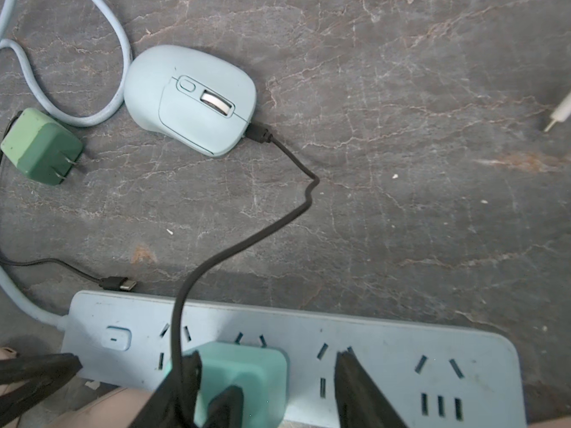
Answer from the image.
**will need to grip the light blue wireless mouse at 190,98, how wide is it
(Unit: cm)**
5.6 centimeters wide.

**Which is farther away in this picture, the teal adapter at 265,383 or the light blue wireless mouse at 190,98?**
The light blue wireless mouse is further away.

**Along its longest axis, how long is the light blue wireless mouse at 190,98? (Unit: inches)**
Roughly 3.6 inches.

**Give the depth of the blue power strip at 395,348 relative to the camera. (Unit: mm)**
Estimated at 127 millimeters.

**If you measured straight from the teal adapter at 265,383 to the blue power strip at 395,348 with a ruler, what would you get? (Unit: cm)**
My estimate is 6.5 centimeters.

